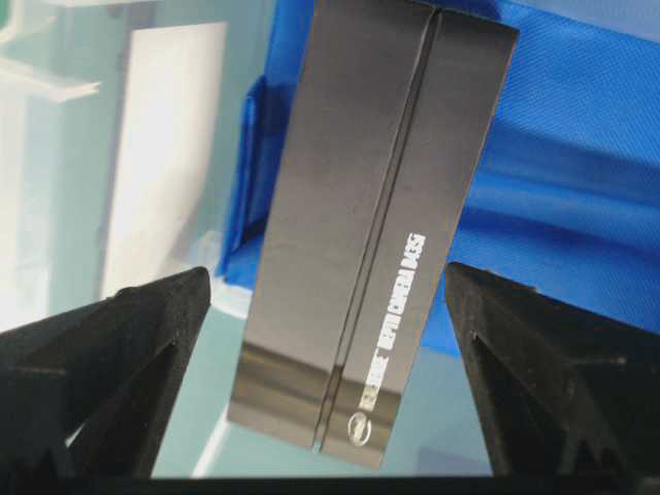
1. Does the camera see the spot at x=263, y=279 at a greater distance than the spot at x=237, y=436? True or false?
False
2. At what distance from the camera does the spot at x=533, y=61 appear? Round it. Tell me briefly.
Close to 10 in.
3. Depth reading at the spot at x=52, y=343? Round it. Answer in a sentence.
The depth is 4 in.
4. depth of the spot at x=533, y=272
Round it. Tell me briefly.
Roughly 11 in.
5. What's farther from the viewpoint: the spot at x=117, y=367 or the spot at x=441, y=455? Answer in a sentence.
The spot at x=441, y=455, it's more distant.
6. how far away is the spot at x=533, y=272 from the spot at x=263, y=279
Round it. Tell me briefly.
Straight line: 5 in.
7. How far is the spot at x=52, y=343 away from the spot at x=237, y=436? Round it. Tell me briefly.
About 12 in.
